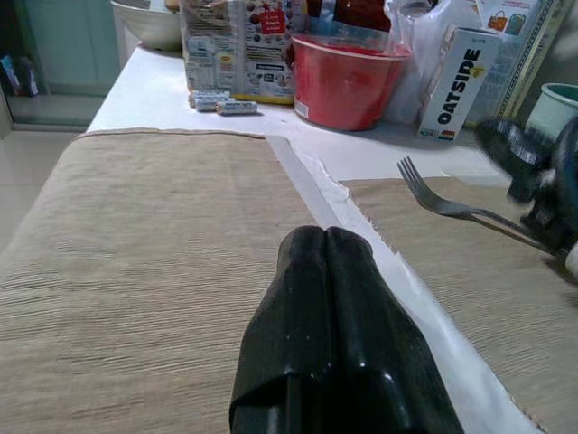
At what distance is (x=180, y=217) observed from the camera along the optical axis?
0.23 m

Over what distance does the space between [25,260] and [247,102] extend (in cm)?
29.4

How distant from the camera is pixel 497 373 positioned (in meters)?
0.17

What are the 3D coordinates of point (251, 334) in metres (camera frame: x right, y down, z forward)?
(-0.008, 0.022, 0.068)

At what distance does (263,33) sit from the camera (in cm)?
41.9

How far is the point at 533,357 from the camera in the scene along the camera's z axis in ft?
0.58

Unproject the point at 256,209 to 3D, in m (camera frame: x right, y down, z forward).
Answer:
(-0.025, -0.005, 0.255)

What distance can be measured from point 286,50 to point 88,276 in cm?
34.8

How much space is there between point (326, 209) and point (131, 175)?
0.15 metres

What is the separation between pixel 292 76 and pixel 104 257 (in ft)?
1.09

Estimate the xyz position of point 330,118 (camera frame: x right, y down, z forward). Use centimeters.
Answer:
(4.1, -10.9, 40.8)

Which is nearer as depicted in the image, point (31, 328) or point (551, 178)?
point (31, 328)

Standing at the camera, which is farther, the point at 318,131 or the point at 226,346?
the point at 318,131

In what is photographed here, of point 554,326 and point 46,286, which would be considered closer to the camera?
point 46,286

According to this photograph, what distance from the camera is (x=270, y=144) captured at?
355 millimetres

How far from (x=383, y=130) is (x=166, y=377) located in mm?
369

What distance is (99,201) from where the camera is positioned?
0.24 meters

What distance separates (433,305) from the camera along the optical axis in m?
0.20

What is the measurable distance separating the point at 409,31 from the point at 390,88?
0.193ft

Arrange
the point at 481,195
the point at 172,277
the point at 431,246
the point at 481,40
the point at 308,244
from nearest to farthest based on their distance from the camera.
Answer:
the point at 308,244, the point at 172,277, the point at 431,246, the point at 481,195, the point at 481,40

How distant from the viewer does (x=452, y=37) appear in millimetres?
365

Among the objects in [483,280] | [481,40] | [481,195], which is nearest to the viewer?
[483,280]

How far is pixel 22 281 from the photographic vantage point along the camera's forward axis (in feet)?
0.57
